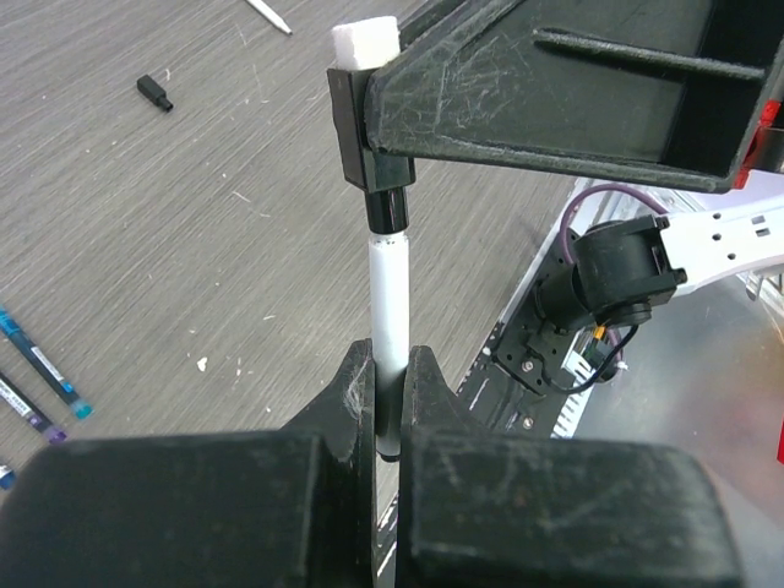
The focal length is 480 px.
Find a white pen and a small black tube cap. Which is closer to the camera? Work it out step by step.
White pen: pixel (278, 21), depth ≈ 49.8 cm
Small black tube cap: pixel (148, 86), depth ≈ 41.8 cm
Comparison: 41.8 < 49.8
Answer: small black tube cap
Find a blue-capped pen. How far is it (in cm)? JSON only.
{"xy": [61, 386], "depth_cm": 32.9}
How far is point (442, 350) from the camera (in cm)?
45.8
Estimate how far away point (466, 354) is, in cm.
46.6
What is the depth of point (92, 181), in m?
0.385
